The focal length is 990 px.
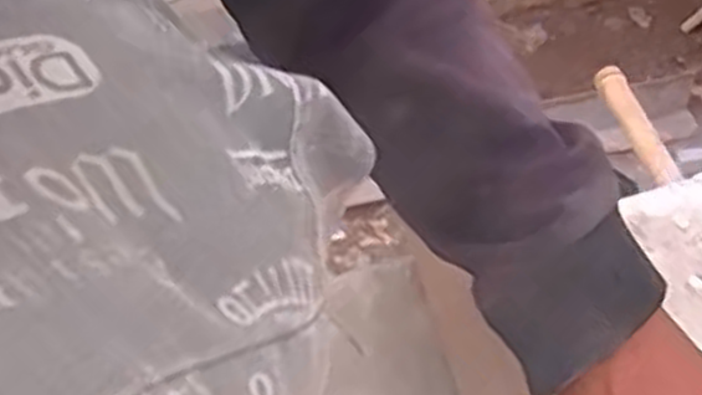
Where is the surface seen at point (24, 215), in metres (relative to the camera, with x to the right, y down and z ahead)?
(-0.044, 0.002, 0.145)

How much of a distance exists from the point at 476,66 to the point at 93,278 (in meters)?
0.271

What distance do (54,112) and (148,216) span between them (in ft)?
0.068

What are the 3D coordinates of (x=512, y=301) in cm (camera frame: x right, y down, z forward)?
(6.6, 4.2, 39.6)

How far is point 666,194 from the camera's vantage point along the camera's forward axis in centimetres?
60.4

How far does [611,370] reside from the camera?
14.59 inches

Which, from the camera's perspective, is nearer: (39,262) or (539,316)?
(39,262)

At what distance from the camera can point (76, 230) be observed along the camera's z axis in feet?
0.479

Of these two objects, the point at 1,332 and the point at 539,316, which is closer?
the point at 1,332

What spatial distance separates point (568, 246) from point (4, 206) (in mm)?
262

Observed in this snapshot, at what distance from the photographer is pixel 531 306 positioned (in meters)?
0.390

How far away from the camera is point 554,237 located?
37.5cm

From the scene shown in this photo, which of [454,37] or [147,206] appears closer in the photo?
[147,206]

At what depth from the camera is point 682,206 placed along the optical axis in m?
0.599

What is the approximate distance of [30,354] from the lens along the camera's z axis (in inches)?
5.38

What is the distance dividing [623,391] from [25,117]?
27.8 centimetres

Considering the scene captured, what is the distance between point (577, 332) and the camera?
14.83 inches

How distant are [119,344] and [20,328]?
0.49 inches

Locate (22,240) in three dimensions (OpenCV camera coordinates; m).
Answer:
(-0.043, 0.005, 0.143)

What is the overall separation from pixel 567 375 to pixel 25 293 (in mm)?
282

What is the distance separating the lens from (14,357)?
136 millimetres
